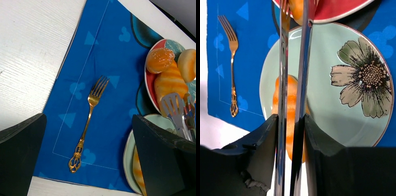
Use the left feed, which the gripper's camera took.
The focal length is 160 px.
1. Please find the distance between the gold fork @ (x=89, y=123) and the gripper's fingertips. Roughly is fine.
Estimated at 0.19 m.
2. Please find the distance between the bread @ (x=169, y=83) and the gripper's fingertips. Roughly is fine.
Estimated at 0.29 m.
